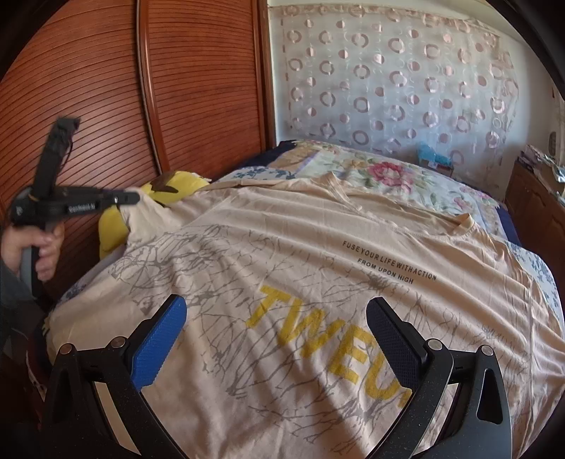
<question>Camera-wise, the surface at (214,133) or the surface at (295,212), which is closer? Format: JSON</question>
<answer>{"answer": "surface at (295,212)"}</answer>
<question>From the camera, how far is the surface at (212,215) in centimetres? Format: JSON</question>
<answer>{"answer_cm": 28.9}</answer>
<question>Which of the two, the surface at (148,103) or the surface at (302,272), is further from the camera? Format: JSON</question>
<answer>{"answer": "surface at (148,103)"}</answer>
<question>Check whether the distance from the camera to the surface at (418,184) exceeds 50 centimetres. Format: JSON</question>
<answer>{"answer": true}</answer>
<question>What's the camera depth reading for the surface at (314,67) in centimetres? Format: JSON</question>
<answer>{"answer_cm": 154.7}</answer>
<question>Estimate the true distance between the surface at (148,103) and the surface at (302,272). Answer in centimetres. Format: JSON</question>
<answer>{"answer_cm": 78.8}</answer>
<question>Estimate the real-world distance between the surface at (418,184) and the surface at (314,67). Answer in centimetres. Format: JSON</question>
<answer>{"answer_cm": 146.7}</answer>
